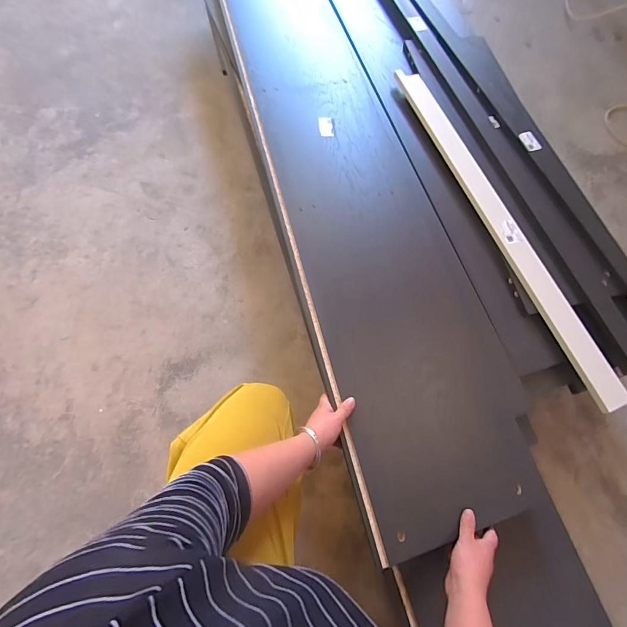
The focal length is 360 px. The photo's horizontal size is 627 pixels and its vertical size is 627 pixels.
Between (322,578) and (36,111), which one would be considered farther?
(36,111)

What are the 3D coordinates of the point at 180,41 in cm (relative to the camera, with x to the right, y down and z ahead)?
(-43.7, -91.0, 117.5)

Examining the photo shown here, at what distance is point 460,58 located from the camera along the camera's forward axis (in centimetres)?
90.7

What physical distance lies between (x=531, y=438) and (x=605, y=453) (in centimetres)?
33.2

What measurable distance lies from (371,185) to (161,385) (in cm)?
68.0

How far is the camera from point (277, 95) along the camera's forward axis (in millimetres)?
875

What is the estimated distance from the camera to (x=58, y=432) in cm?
85.8

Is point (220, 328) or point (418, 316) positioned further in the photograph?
point (220, 328)

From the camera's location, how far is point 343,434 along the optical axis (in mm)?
640

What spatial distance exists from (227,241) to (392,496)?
74.1 centimetres

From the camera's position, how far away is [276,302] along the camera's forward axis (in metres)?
0.952

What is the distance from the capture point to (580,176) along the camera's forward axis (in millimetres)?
1040

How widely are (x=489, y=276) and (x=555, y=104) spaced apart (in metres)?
0.906

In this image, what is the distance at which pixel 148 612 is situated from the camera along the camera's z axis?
188 millimetres

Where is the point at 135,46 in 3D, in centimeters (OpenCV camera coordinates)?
(-57.7, -88.1, 117.4)

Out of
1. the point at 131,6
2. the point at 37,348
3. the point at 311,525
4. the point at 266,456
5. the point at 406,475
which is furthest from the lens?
the point at 131,6

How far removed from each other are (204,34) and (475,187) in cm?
106.5

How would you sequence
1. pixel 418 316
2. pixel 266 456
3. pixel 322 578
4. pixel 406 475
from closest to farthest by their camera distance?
pixel 322 578 → pixel 266 456 → pixel 406 475 → pixel 418 316

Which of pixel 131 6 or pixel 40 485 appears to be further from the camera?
pixel 131 6

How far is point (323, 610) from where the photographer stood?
279 mm

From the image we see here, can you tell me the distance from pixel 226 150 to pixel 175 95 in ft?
0.864

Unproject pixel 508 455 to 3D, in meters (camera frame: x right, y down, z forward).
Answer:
(0.350, 0.251, 0.626)

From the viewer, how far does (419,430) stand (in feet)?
2.116
